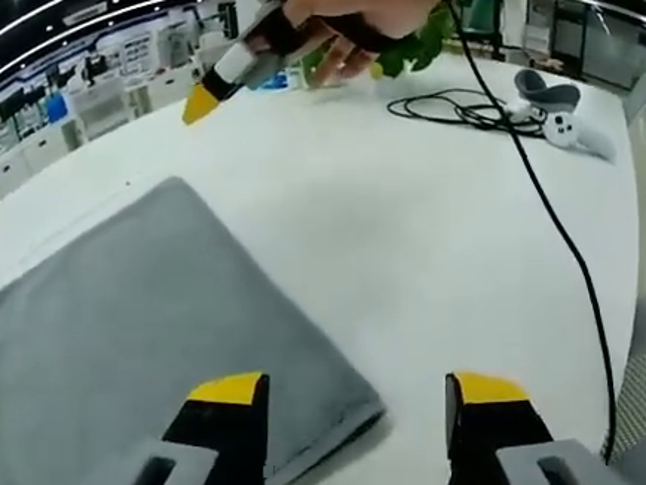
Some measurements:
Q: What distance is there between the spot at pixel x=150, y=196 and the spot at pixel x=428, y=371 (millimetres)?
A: 383 millimetres
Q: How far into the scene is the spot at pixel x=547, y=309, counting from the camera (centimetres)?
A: 18 centimetres
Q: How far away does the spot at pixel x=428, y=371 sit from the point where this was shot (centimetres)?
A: 16 centimetres
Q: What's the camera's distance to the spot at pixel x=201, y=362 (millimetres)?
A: 181 millimetres
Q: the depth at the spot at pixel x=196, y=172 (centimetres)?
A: 41 centimetres
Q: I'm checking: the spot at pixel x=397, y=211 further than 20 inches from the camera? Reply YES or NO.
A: NO
